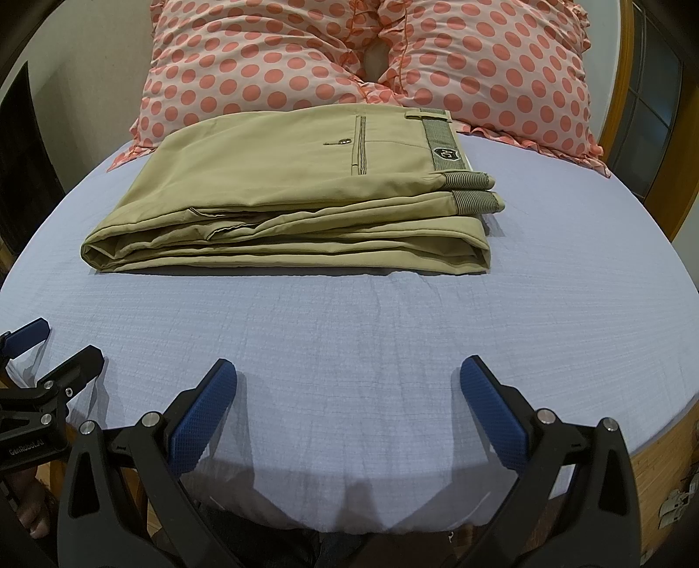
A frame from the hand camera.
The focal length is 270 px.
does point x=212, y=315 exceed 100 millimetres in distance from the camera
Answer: yes
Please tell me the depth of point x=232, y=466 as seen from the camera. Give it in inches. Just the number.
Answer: 3.5
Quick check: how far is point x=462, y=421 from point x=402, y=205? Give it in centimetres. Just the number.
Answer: 12.2
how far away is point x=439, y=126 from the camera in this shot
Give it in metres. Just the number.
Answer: 0.247
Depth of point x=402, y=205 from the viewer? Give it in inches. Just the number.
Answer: 6.1
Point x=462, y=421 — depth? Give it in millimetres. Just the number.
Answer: 101
